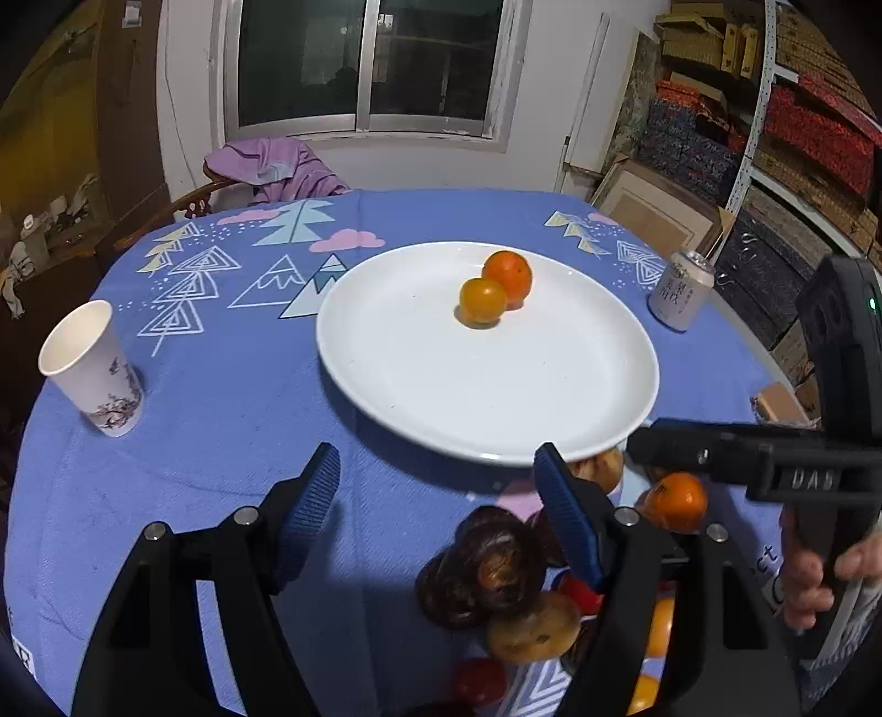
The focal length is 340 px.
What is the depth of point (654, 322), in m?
0.346
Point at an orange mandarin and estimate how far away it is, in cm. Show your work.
Pixel: (509, 277)
Opposite edges: (492, 254), (527, 296)
Size in the image = √((527 − 492)² + (296 − 254)²) = 55 px
Physical size ≈ 4.7 cm
Distance = focal length × physical size / size in the image = 340 × 4.7 / 55 = 29.1 cm
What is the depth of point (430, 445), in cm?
15.8
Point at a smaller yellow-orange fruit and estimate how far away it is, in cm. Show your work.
Pixel: (483, 301)
Opposite edges: (458, 302), (507, 302)
Size in the image = 507 − 458 = 49 px
Physical size ≈ 3.9 cm
Distance = focal length × physical size / size in the image = 340 × 3.9 / 49 = 27.1 cm
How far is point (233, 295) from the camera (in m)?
0.290
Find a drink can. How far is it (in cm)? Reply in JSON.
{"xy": [681, 290], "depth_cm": 30.6}
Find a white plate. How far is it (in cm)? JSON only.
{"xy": [414, 375], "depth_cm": 23.7}
